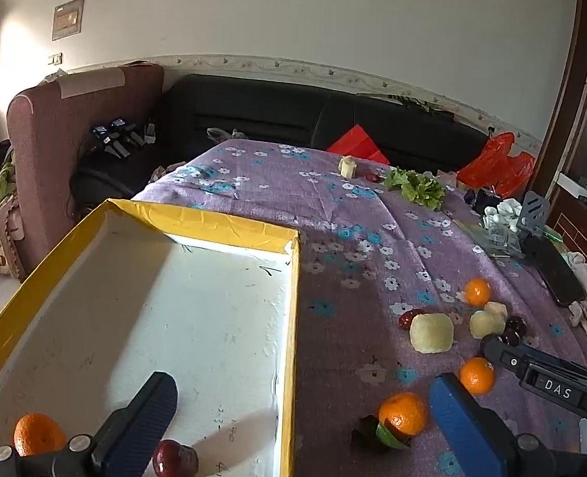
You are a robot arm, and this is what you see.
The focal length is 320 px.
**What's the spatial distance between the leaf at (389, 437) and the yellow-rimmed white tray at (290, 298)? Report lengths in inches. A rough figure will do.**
about 5 inches

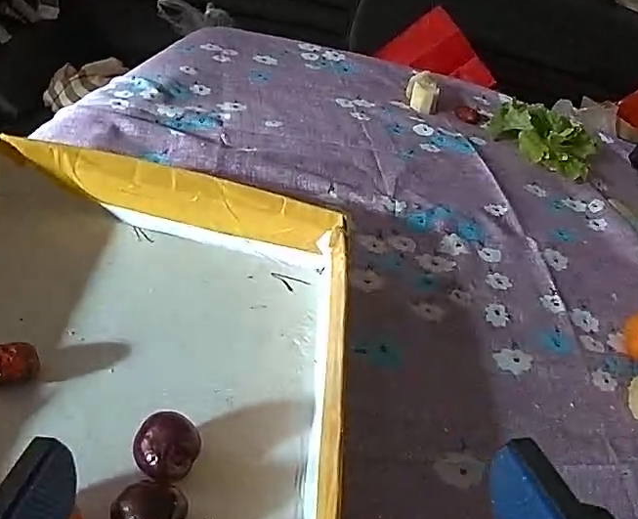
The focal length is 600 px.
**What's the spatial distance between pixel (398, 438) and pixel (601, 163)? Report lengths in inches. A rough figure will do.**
about 20 inches

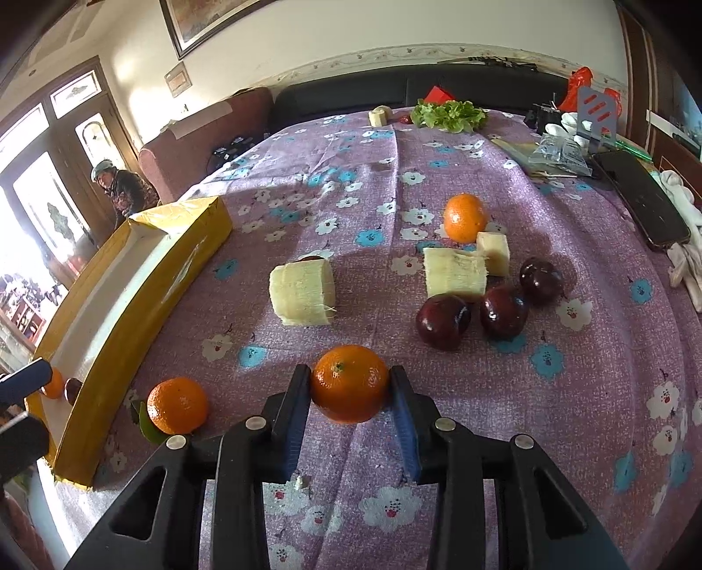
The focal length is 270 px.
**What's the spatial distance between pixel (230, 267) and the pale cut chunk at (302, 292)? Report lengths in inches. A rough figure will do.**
about 5 inches

